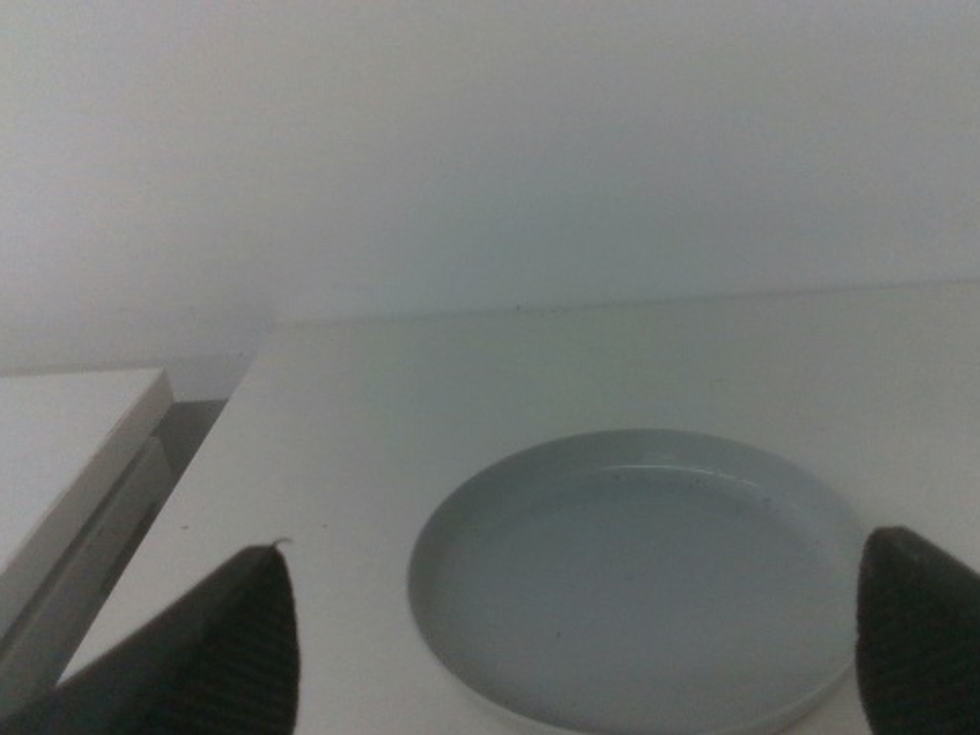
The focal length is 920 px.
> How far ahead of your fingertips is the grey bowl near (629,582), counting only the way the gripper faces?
214 millimeters.
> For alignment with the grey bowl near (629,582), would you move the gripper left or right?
Right.
